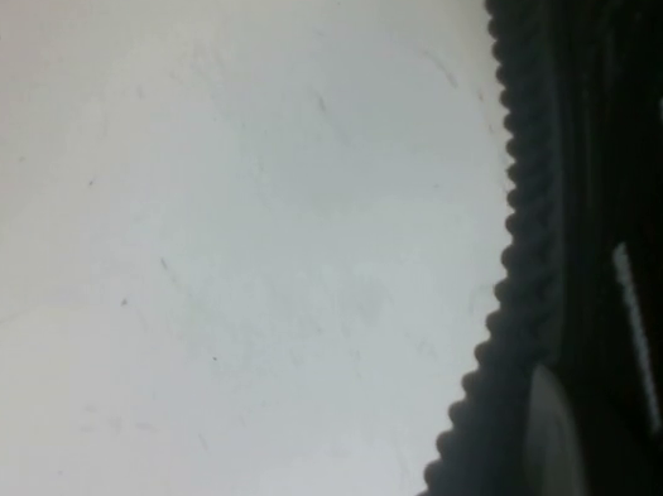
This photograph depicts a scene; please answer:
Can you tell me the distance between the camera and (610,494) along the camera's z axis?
80 millimetres

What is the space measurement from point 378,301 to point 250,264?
6.7 cm

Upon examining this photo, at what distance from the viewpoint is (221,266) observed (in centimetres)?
35.0

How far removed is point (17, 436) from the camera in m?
0.312

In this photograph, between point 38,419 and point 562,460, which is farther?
point 38,419

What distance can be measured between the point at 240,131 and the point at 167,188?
0.045 metres

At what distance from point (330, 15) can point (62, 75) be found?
0.133m

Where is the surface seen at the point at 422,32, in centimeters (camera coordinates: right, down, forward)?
(4.7, -11.2, 40.1)

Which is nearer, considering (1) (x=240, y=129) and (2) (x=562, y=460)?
(2) (x=562, y=460)

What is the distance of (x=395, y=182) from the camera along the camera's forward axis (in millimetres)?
387

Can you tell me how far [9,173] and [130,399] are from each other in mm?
110

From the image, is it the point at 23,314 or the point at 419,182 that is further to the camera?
the point at 419,182

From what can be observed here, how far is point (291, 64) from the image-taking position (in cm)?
37.3

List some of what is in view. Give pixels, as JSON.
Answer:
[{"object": "ribbed sole", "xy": [501, 326]}]

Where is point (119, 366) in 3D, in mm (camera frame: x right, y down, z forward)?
(-93, 52, 329)

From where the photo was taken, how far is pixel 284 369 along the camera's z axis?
0.356 m

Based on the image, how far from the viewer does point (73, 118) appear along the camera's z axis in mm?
334

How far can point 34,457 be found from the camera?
12.32 inches
